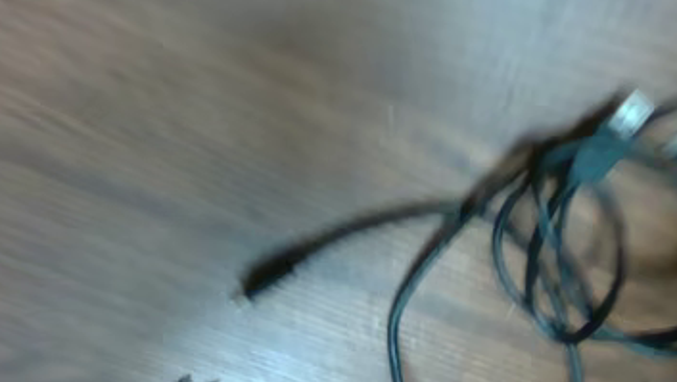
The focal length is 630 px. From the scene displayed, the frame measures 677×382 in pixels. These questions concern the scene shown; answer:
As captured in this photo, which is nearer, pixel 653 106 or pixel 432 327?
pixel 653 106

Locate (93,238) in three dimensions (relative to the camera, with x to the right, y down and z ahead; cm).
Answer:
(-10.1, 2.0, 27.1)

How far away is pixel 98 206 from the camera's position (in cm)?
26.6

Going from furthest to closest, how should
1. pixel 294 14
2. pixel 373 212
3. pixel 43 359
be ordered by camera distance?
pixel 43 359
pixel 373 212
pixel 294 14

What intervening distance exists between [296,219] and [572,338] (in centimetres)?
13.7

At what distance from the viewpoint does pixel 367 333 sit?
279 mm

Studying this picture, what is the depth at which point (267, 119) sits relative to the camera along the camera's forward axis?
0.827 ft

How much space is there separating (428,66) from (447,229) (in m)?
0.07

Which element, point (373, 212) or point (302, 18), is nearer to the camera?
point (302, 18)

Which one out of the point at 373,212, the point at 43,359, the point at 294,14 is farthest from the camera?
the point at 43,359

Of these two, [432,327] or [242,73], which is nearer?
[242,73]

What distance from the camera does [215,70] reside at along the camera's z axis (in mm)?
247

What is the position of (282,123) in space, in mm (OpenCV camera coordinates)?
(-21, -26, 252)

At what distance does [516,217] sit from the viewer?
25.9 cm

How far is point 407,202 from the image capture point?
0.26 metres

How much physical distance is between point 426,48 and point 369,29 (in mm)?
23

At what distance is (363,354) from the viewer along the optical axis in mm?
283

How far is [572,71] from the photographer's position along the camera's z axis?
23.9cm

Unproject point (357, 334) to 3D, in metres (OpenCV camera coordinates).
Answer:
(0.009, 0.065, 0.280)

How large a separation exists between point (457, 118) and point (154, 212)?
0.13 m

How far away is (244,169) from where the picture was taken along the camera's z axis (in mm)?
259

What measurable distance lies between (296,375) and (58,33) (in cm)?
17.1

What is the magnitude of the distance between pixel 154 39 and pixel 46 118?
2.11 inches
